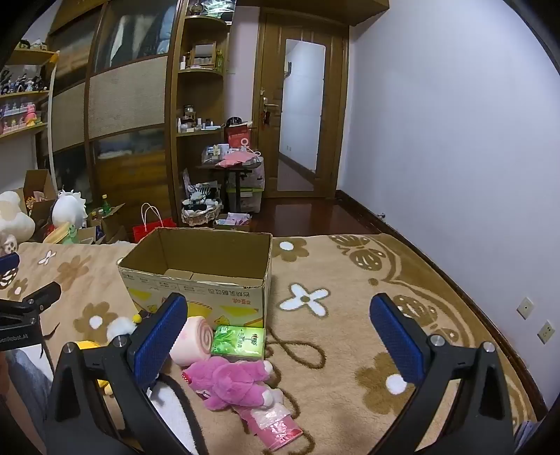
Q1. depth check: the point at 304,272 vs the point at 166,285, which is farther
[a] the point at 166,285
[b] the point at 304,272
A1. [b]

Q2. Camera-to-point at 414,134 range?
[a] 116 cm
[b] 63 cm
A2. [a]

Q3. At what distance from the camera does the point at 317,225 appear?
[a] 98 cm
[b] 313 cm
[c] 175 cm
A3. [c]

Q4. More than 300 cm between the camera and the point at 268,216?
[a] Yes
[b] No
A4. [b]

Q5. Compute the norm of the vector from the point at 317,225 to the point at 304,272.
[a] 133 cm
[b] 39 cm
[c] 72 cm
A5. [a]

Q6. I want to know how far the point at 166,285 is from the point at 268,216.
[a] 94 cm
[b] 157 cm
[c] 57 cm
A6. [b]

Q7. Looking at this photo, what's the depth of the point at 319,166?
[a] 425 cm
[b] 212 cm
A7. [b]

